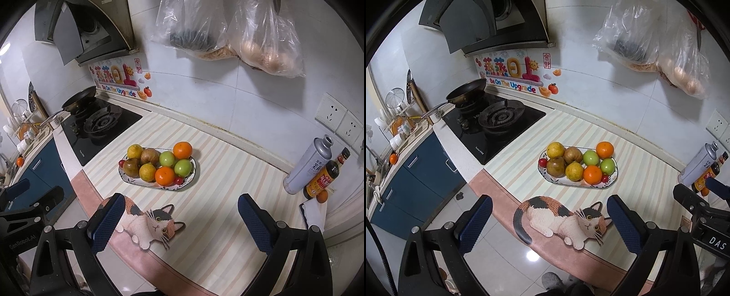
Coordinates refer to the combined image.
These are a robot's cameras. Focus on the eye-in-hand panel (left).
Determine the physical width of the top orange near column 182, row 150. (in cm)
6.4

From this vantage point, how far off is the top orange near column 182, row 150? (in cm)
45.2

